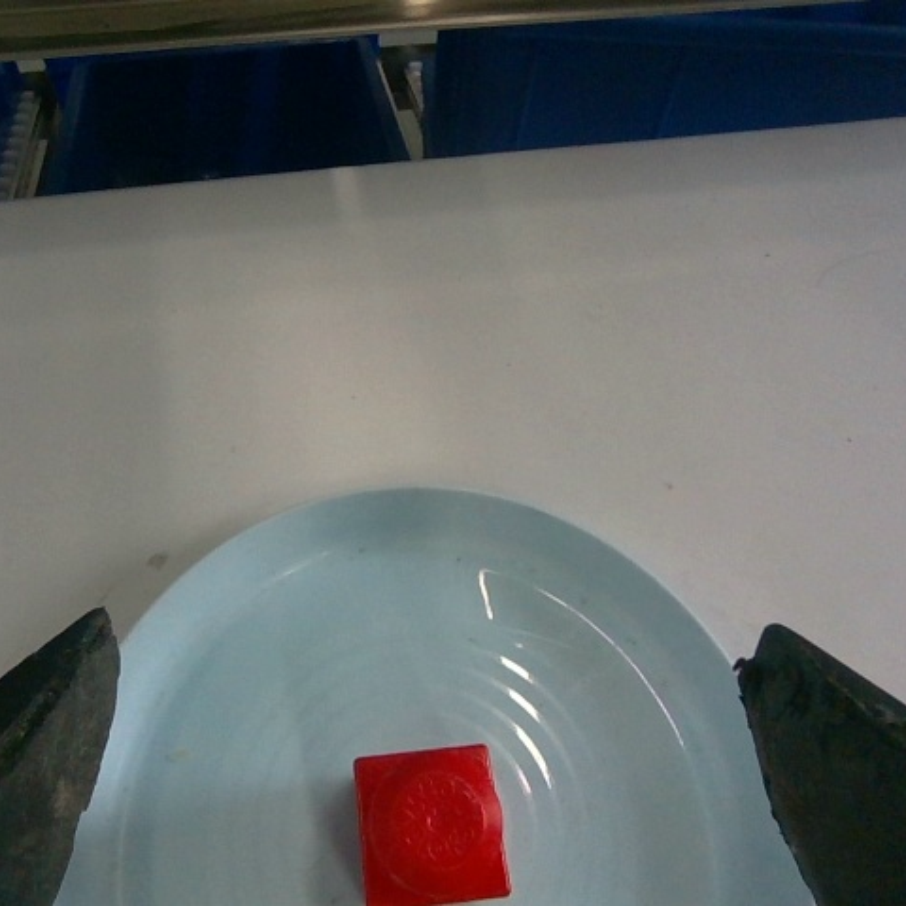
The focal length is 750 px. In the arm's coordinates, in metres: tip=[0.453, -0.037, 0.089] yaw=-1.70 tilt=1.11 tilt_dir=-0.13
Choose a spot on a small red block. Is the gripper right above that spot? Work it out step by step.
Small red block: pixel (435, 825)
Going straight down, the gripper lands at: (403, 753)
Gap right in the image ≈ 0.006 m
Gap up in the image ≈ -0.013 m
Image right, in the arm's axes = (cos(yaw), sin(yaw)) = (cos(-1.70), sin(-1.70)) = (-0.129, -0.992)
Image up, in the arm's axes = (-sin(yaw), cos(yaw)) = (0.992, -0.129)
Move = gap right · image right + gap up · image up = 0.006 · (-0.129, -0.992) + (-0.013) · (0.992, -0.129) = (-0.014, -0.004) m
New position = tip + move = (0.453, -0.037) + (-0.014, -0.004) = (0.439, -0.041) m
Distance to move = √((-0.014)² + (-0.004)²) = 0.015 m
Lined up (within 0.02 m)? 0.015 < 0.02, so yes
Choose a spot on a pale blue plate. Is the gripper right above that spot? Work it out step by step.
Pale blue plate: pixel (316, 757)
Going straight down, the gripper lands at: (403, 753)
Gap right in the image ≈ -0.021 m
Gap up in the image ≈ 0.009 m
Image right, in the arm's axes = (cos(yaw), sin(yaw)) = (cos(-1.70), sin(-1.70)) = (-0.129, -0.992)
Image up, in the arm's axes = (-sin(yaw), cos(yaw)) = (0.992, -0.129)
Move = gap right · image right + gap up · image up = -0.021 · (-0.129, -0.992) + 0.009 · (0.992, -0.129) = (0.012, 0.020) m
New position = tip + move = (0.453, -0.037) + (0.012, 0.020) = (0.465, -0.017) m
Distance to move = √(0.012² + 0.020²) = 0.023 m
Lined up (within 0.02 m)? 0.023 ≥ 0.02, so no
